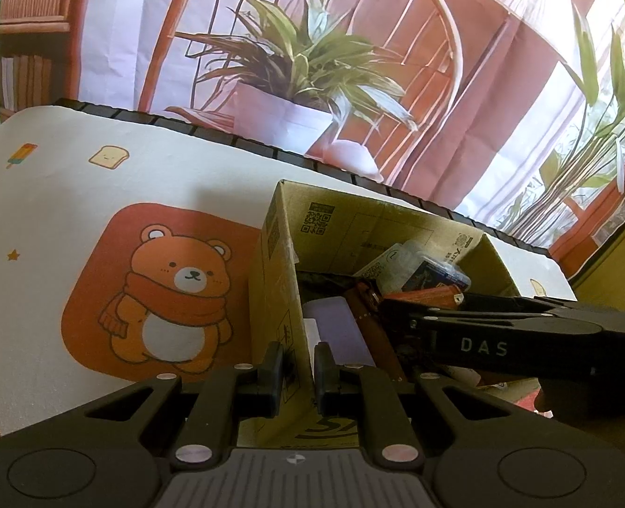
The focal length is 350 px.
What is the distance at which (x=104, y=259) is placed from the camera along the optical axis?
0.250 m

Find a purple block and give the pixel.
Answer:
[335, 330]

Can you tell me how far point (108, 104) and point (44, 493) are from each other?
54.1cm

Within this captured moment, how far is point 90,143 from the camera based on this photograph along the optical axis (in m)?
0.346

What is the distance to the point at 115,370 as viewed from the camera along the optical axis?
0.195 m

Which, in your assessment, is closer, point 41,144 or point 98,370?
point 98,370

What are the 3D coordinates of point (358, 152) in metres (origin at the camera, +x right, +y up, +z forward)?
(0.068, 0.150, 0.496)

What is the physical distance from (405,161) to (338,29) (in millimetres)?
218

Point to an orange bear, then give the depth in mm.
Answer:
[171,297], 252 mm

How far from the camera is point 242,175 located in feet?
1.311

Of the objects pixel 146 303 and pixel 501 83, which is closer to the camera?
pixel 146 303

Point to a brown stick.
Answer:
(373, 330)

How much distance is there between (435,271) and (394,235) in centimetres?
4.7

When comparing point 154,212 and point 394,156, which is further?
point 394,156

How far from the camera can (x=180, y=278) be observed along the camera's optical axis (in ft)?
0.877

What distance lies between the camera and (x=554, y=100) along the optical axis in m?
0.394

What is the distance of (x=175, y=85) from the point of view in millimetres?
421

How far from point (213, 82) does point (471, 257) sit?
38.8 centimetres

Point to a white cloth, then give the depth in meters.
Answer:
[44, 231], 0.241 meters

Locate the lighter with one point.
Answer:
[423, 296]

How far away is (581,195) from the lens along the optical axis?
51.4 cm

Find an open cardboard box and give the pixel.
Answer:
(276, 278)

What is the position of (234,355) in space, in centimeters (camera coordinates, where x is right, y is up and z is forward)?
(-5.6, -7.3, 23.9)
